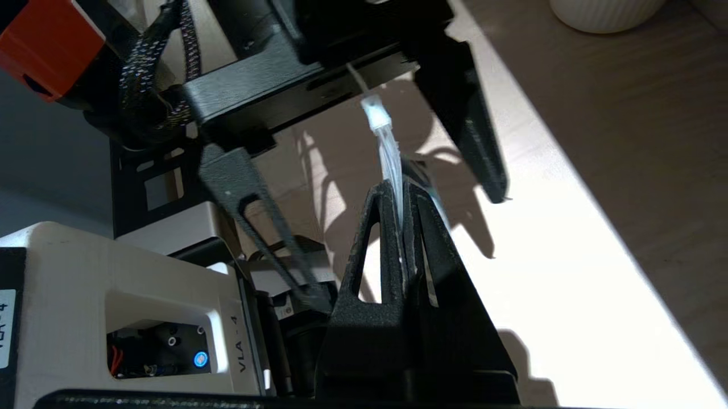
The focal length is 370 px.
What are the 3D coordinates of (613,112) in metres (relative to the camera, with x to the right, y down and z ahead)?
(0.195, -0.073, 0.286)

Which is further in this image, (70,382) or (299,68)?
(70,382)

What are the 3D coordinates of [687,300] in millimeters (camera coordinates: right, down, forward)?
(202, 60, 229)

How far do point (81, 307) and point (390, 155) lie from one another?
22.9 cm

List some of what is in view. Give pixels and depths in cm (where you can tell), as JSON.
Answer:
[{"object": "bag", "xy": [388, 145], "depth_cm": 12.2}, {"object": "white ribbed cup", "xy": [603, 11]}]

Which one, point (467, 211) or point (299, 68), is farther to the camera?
point (467, 211)

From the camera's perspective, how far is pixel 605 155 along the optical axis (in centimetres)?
27.6

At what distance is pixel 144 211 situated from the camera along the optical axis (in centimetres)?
50.1

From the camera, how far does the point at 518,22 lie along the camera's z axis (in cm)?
34.3

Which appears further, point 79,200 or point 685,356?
point 79,200

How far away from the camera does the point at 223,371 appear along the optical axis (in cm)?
35.8

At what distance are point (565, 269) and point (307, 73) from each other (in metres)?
0.221

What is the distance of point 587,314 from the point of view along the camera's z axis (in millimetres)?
242

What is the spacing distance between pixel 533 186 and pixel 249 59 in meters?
0.231

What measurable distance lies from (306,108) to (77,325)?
197 millimetres

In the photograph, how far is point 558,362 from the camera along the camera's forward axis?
0.237 metres

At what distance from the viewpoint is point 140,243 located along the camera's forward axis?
1.564 ft

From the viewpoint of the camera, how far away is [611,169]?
271mm
